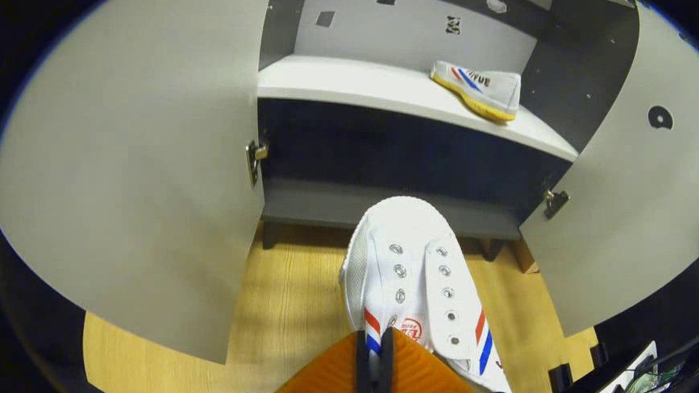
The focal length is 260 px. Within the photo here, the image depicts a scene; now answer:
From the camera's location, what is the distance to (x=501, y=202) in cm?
44.6

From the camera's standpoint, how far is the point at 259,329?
0.318 meters

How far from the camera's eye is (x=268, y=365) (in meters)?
0.276

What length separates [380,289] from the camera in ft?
0.479

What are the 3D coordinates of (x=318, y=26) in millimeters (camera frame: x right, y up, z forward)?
(-70, 384, 404)

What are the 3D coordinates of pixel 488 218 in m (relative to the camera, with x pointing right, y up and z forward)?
(0.241, -0.040, 0.402)

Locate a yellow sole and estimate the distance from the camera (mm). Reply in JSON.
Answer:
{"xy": [489, 112], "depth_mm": 293}

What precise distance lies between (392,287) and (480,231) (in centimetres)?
29.2

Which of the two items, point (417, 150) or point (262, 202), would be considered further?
point (417, 150)

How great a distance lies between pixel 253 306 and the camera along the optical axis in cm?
34.7

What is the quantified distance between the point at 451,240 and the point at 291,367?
30.2 cm

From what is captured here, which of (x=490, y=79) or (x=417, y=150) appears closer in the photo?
(x=490, y=79)

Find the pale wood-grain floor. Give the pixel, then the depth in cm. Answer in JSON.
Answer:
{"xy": [196, 361], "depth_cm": 25.4}

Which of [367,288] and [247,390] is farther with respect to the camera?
[247,390]

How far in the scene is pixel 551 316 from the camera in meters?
0.378

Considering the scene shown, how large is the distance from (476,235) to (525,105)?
406mm

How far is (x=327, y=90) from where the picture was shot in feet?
0.939

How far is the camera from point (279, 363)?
0.281 metres

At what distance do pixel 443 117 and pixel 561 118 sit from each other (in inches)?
14.33
